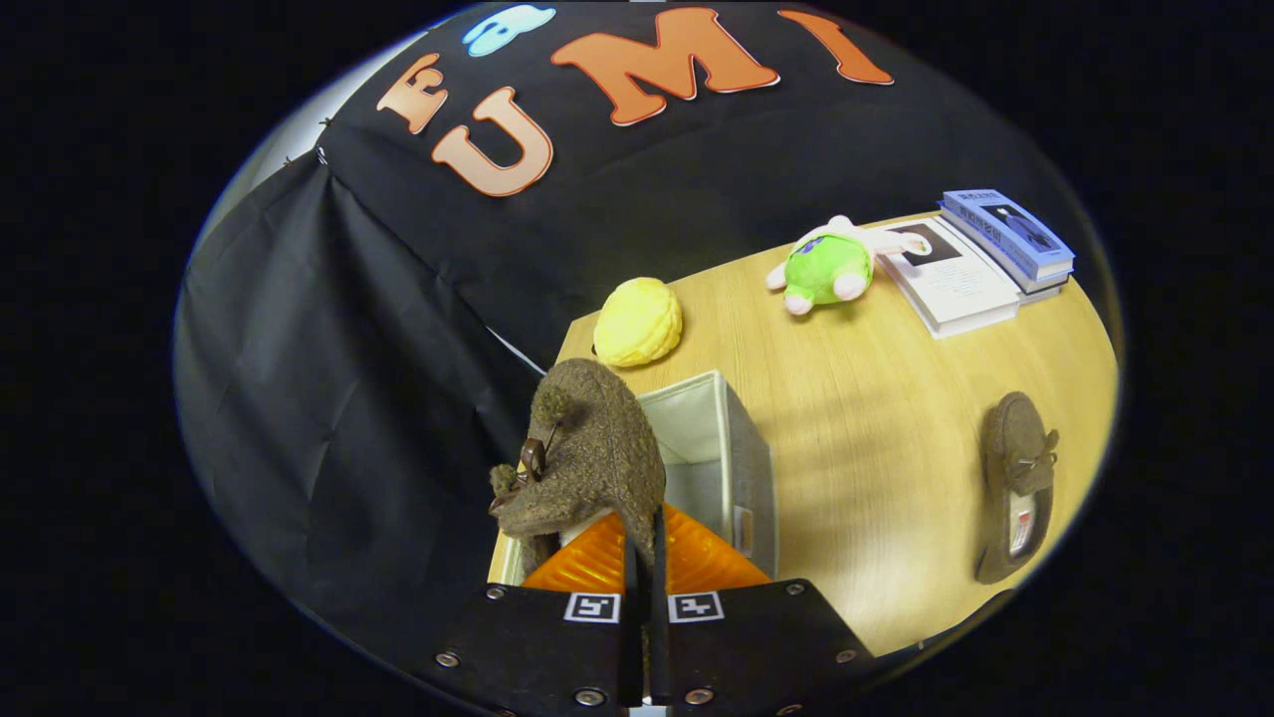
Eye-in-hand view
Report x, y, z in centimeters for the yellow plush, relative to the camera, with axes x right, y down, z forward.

(-1.3, -8.7, 49.6)

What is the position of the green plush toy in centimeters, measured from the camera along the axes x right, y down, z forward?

(22.4, -14.4, 35.4)

